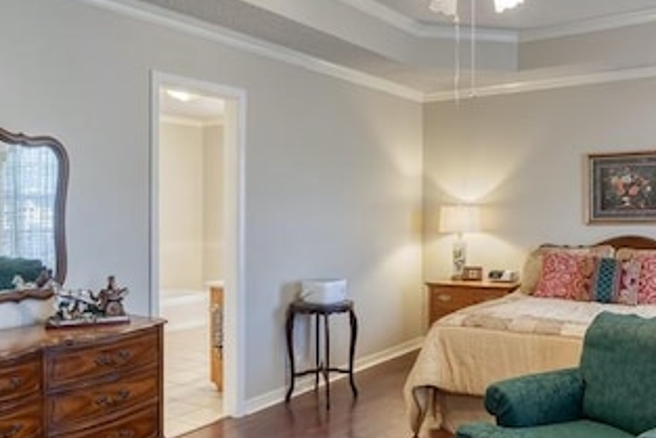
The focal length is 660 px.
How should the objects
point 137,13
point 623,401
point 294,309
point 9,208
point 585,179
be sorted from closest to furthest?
point 623,401 → point 9,208 → point 137,13 → point 294,309 → point 585,179

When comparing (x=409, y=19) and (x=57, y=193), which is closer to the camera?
(x=57, y=193)

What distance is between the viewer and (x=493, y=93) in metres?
6.33

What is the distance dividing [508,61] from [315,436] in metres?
3.60

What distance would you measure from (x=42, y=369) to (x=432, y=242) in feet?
15.0

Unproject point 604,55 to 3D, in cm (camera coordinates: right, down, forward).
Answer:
(224, -131, 534)

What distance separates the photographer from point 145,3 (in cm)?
397

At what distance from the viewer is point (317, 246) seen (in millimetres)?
5339

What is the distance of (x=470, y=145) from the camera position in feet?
21.3

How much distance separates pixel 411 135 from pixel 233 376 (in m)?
3.17

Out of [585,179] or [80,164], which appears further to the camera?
[585,179]

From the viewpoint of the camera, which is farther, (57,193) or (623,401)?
(57,193)

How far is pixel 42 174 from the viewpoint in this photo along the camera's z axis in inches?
139

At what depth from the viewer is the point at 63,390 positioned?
2947 millimetres

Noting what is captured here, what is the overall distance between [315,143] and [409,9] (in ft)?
4.03

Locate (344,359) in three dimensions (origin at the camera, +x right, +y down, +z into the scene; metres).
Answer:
(0.15, 1.23, 5.69)

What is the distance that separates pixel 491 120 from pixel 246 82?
2.70 metres

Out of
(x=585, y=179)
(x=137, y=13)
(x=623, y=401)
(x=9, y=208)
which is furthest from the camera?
(x=585, y=179)

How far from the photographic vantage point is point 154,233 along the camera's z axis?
13.5 feet

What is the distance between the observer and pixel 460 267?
6.35 m

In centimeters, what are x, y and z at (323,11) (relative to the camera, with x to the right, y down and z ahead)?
(-2, -136, 452)

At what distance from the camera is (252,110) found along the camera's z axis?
15.6 feet

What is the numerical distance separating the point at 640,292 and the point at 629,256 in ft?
1.40
